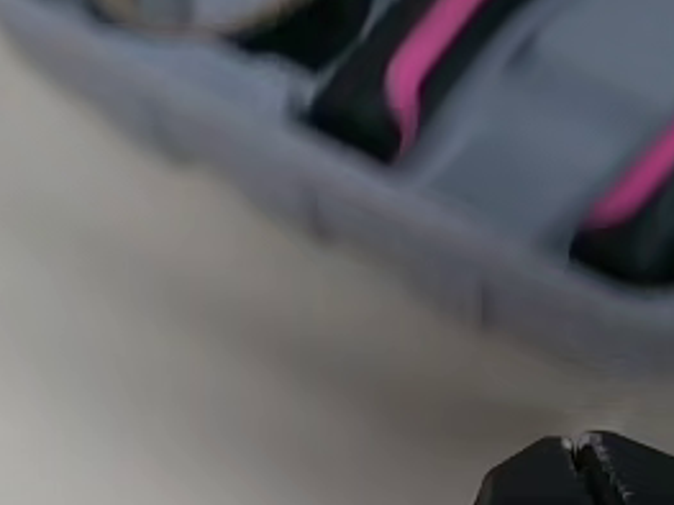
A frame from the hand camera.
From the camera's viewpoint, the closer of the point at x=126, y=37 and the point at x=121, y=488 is the point at x=121, y=488.
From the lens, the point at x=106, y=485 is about 12.1cm away.
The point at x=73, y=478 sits 12.2cm from the camera.
